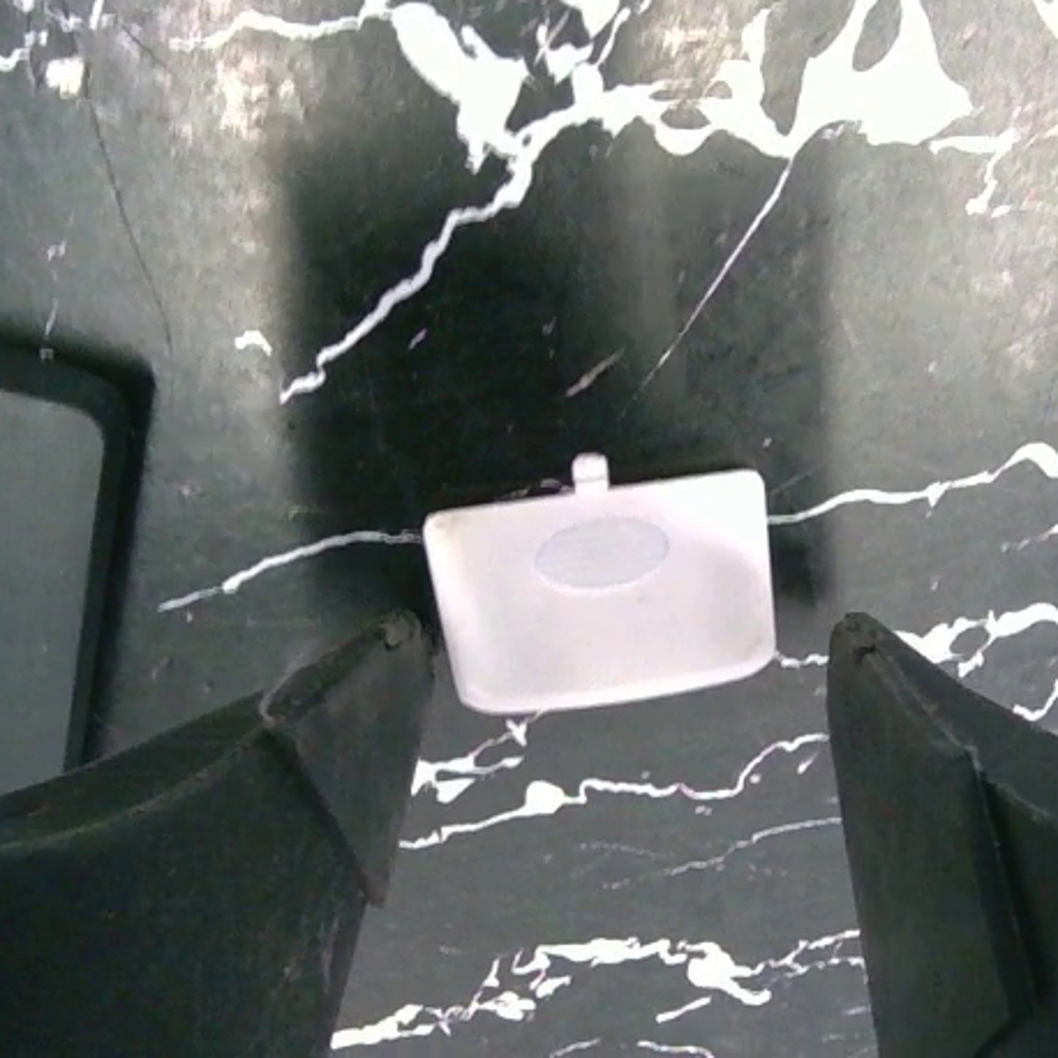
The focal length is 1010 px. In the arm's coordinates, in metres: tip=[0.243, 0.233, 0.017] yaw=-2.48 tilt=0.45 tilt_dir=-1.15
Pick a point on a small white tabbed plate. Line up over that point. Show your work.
Small white tabbed plate: at (599, 583)
Spot straight below the gripper: (618, 632)
Offset right in the image ≈ -0.002 m
Offset up in the image ≈ 0.009 m
Image right, in the arm's axes = (cos(yaw), sin(yaw)) = (cos(-2.48), sin(-2.48)) = (-0.789, -0.614)
Image up, in the arm's axes = (-sin(yaw), cos(yaw)) = (0.614, -0.789)
Move = offset right × image right + offset up × image up = -0.002 × (-0.789, -0.614) + 0.009 × (0.614, -0.789) = (0.007, -0.006) m
Goal = tip + move = (0.243, 0.233) + (0.007, -0.006) = (0.250, 0.227) m
Distance to move = √(0.007² + (-0.006)²) = 0.009 m
Lined up before moving (within 0.02 m)? 0.009 < 0.02, so yes
